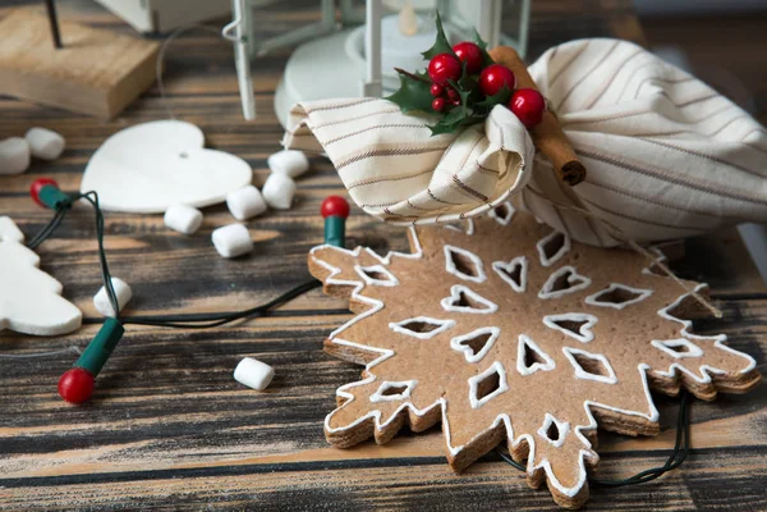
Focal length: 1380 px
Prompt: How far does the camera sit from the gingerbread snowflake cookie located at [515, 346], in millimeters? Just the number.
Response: 562

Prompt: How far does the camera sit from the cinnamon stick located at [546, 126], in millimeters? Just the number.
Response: 568

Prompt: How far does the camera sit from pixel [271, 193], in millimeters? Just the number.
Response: 653

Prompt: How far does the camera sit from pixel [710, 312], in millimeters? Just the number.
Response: 588

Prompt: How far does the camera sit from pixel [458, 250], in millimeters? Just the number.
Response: 605

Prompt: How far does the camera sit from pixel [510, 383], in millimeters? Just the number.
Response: 545

